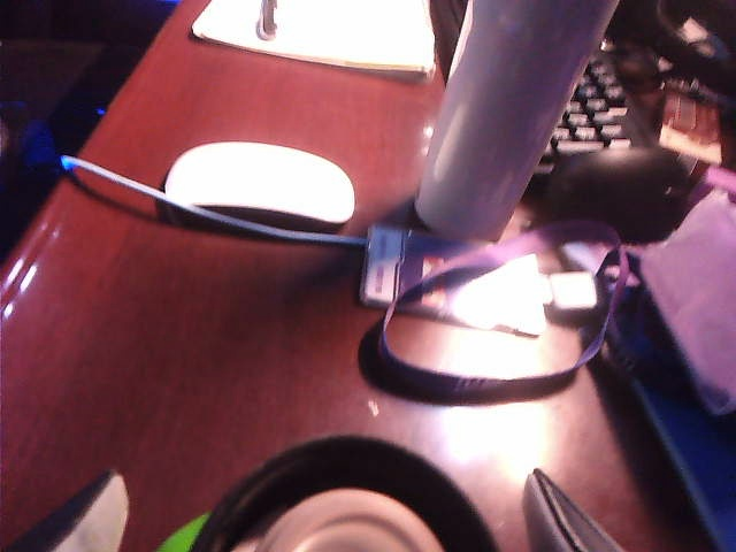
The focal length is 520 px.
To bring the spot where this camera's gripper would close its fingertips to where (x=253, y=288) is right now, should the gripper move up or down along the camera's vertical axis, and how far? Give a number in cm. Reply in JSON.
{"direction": "up", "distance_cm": 3.0}

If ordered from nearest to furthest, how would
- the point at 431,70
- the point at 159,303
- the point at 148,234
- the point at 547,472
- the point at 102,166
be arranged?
the point at 547,472
the point at 159,303
the point at 148,234
the point at 102,166
the point at 431,70

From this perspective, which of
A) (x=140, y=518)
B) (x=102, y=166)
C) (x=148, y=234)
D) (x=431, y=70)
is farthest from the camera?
(x=431, y=70)

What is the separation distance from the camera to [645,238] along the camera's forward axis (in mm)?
359

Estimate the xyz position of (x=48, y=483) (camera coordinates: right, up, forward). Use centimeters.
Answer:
(-12.4, -8.0, 19.9)

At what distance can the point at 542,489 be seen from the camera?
0.090m

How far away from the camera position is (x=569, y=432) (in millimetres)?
255

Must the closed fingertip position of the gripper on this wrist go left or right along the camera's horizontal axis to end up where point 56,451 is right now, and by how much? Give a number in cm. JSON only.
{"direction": "left", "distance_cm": 11.7}

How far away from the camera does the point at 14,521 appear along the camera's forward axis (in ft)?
0.617

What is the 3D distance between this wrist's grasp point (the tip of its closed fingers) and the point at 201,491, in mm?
135

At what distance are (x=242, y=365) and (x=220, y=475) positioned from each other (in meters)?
0.052

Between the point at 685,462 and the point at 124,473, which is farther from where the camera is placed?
the point at 685,462

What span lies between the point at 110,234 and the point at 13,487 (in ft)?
0.455

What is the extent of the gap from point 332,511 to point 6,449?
6.75 inches

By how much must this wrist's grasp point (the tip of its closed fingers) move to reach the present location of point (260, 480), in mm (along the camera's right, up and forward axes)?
(-14, -4, 8)

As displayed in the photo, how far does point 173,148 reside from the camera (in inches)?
13.79

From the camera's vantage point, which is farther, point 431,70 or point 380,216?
point 431,70

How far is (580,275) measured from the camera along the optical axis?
316 millimetres

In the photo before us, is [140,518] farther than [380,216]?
No

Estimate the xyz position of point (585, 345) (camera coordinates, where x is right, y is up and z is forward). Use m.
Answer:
(0.119, -0.040, 0.295)

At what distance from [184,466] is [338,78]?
352 mm

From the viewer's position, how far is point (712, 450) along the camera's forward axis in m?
0.253

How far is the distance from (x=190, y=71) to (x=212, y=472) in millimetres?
329

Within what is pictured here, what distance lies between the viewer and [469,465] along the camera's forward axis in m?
0.235

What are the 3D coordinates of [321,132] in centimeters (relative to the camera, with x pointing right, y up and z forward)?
(-4.0, 10.7, 39.7)

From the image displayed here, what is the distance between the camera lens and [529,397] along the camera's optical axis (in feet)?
0.869

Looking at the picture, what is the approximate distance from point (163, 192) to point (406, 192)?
0.516 ft
